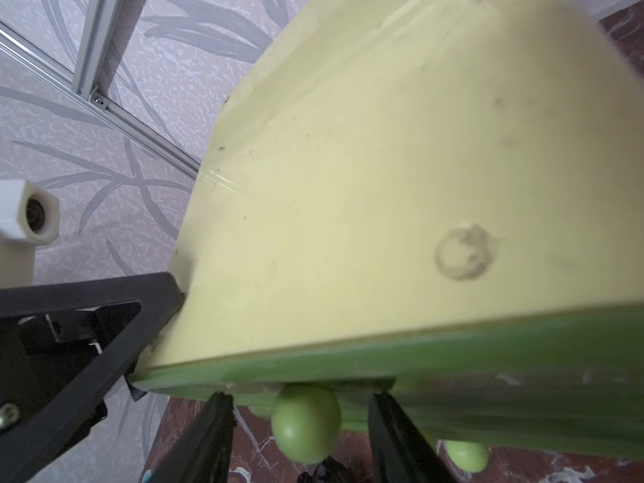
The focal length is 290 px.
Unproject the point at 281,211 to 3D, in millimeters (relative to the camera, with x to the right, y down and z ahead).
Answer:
(-14, -9, 97)

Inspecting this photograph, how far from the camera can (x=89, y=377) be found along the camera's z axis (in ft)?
0.335

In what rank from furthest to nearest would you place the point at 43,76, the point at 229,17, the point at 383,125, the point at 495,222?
the point at 43,76, the point at 229,17, the point at 383,125, the point at 495,222

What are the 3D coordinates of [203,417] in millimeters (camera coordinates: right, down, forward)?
(-31, 43, 75)

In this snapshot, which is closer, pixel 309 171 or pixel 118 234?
pixel 309 171

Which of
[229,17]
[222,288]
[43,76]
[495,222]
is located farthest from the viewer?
[43,76]

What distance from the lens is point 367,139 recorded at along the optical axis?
3.21 inches

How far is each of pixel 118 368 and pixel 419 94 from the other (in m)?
0.135

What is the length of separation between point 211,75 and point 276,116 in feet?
1.481

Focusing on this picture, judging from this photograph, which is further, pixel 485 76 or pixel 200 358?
pixel 200 358

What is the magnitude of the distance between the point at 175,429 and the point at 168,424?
32 mm

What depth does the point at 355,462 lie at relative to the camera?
27.1 centimetres

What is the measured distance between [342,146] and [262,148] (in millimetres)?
55

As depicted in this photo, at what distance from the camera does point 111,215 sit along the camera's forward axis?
0.581 meters

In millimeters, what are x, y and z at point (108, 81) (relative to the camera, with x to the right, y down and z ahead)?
(-422, -295, 538)

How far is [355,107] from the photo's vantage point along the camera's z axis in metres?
0.091

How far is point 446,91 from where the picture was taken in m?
0.070

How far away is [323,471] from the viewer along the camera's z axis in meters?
0.248

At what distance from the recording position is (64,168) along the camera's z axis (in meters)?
0.534

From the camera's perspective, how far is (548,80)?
0.056 m

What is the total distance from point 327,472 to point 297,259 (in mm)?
240

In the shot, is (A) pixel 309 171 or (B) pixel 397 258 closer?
(B) pixel 397 258

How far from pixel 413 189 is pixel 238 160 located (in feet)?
0.350
